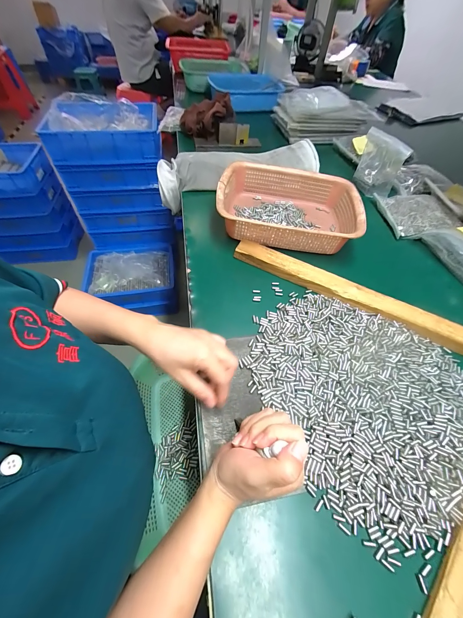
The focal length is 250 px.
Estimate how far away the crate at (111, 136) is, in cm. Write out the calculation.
Edges: (36, 130), (158, 129)
True size ≈ 47.8 cm
Size in pixels = sqrt((158 - 36)^2 + (130 - 129)^2) = 122 px
Depth = focal length * true size / size in pixels = 250 * 47.8 / 122 = 98.0 cm
